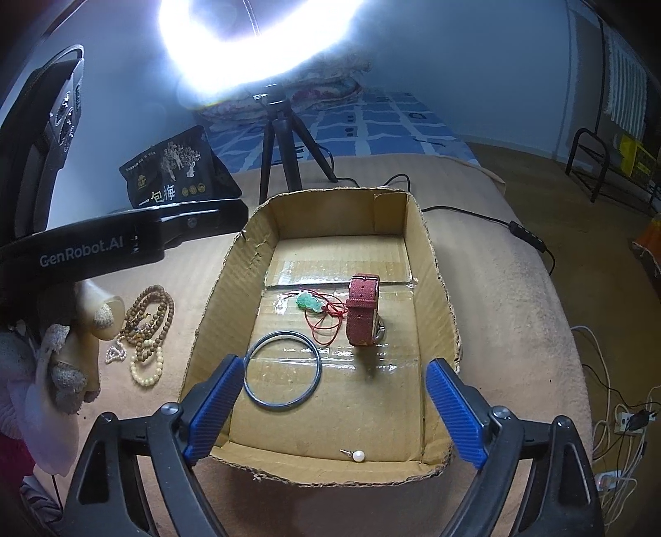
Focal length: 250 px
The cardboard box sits 12.1 in from the camera.
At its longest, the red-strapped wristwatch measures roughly 2.1 in.
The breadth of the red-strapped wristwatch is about 0.8 in.
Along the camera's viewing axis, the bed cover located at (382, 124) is 25.5 in out.
